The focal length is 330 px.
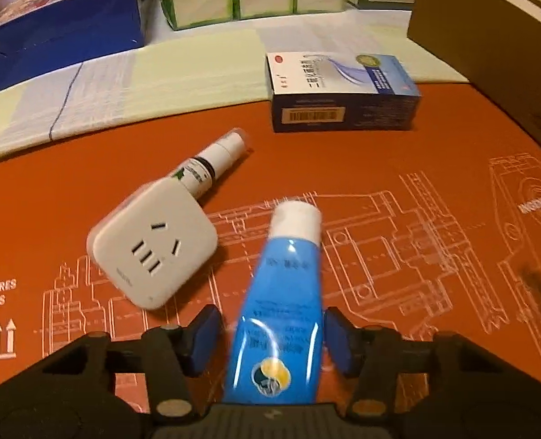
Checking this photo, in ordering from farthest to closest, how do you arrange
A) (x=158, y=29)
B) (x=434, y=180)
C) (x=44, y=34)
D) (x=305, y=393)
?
(x=158, y=29), (x=44, y=34), (x=434, y=180), (x=305, y=393)

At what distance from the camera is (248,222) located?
0.670ft

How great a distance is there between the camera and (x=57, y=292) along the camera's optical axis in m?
0.172

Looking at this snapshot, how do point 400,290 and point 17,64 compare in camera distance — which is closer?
point 400,290

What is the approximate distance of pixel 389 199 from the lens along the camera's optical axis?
0.217 m

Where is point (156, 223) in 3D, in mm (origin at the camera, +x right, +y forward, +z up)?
(-54, 152, -2)

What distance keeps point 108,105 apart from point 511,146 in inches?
15.30

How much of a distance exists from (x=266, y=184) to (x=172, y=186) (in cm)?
8.0

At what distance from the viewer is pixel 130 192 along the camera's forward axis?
0.218 meters

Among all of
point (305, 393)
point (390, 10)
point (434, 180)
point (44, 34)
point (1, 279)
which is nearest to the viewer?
point (305, 393)

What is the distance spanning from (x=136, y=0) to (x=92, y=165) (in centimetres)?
21.6

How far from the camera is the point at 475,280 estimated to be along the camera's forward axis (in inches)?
7.10

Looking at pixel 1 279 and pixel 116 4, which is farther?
pixel 116 4

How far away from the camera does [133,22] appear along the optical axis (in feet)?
1.035

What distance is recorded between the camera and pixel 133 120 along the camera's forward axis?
0.861ft

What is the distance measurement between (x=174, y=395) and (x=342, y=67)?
255 millimetres

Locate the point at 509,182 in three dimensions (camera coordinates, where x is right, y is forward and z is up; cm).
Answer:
(20.5, 23.2, 3.4)

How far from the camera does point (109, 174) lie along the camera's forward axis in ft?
0.750

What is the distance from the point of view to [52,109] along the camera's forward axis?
0.275 meters

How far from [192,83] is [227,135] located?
0.106 m

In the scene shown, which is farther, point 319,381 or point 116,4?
point 116,4

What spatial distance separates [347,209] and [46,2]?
0.410 metres

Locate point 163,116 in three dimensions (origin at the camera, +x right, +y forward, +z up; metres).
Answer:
(-0.092, 0.270, 0.090)
